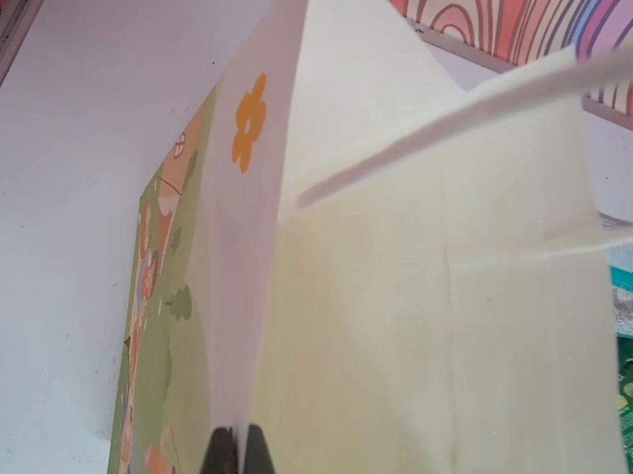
By my estimate, pixel (88,87) is 0.358 metres from the camera.
In this image, the depth of pixel (1,60) is roughly 0.345 metres.
The distance from pixel (189,49) to pixel (202,42) is 0.017 metres.
Pixel (189,49) is at a depth of 0.404 metres.
Ranking pixel (202,42) and pixel (54,306) by depth, the farther comes out as pixel (202,42).
